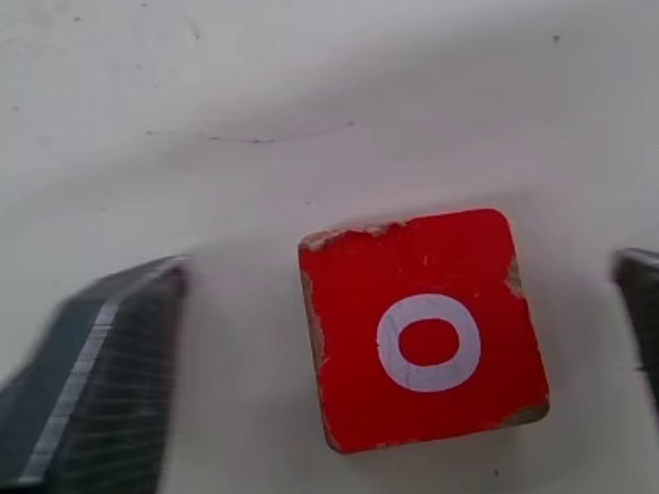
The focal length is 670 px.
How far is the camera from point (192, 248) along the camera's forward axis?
109mm

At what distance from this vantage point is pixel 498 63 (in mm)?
117

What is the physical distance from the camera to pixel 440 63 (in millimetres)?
117

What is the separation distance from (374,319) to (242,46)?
0.055 meters

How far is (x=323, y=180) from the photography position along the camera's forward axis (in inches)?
4.41

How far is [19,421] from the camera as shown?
0.063 metres

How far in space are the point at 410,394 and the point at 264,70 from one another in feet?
0.199

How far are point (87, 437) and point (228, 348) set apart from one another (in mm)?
40

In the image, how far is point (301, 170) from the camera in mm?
112

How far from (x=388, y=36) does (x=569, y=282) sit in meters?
0.052

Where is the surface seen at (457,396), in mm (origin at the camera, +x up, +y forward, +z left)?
(-21, 92, -18)

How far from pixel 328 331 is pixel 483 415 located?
0.079ft

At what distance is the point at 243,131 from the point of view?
0.374 ft

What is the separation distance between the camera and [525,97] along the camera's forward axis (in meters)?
0.115

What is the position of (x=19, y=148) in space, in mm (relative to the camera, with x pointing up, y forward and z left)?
(17, 113, 52)

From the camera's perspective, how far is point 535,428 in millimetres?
102

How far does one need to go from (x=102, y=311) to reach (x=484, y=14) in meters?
0.084

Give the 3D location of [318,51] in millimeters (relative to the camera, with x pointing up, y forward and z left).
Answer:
(34, 117, 2)
